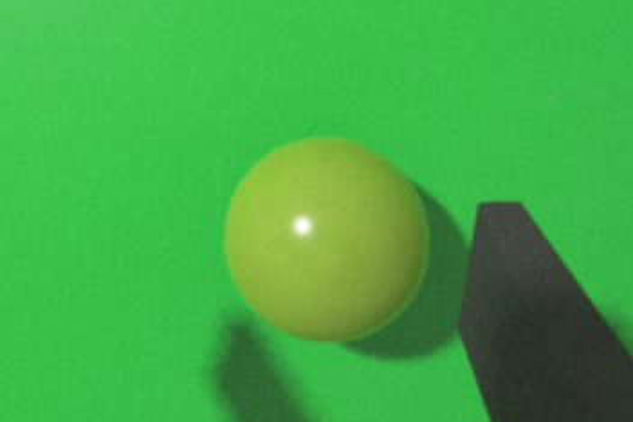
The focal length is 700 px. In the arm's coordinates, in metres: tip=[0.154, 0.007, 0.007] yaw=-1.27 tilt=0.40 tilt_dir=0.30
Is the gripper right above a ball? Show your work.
Ball: pixel (327, 240)
Going straight down, the gripper lands at: (216, 175)
Offset right in the image ≈ 0.023 m
Offset up in the image ≈ -0.005 m
Image right, in the arm's axes = (cos(yaw), sin(yaw)) = (cos(-1.27), sin(-1.27)) = (0.296, -0.955)
Image up, in the arm's axes = (-sin(yaw), cos(yaw)) = (0.955, 0.296)
Move = offset right * image right + offset up * image up = 0.023 * (0.296, -0.955) + (-0.005) * (0.955, 0.296) = (0.002, -0.023) m
Target = tip + move = (0.154, 0.007) + (0.002, -0.023) = (0.156, -0.016) m
Distance to move = sqrt(0.002^2 + (-0.023)^2) = 0.023 m
Lined up (within 0.02 m)? 0.023 >= 0.02, so no
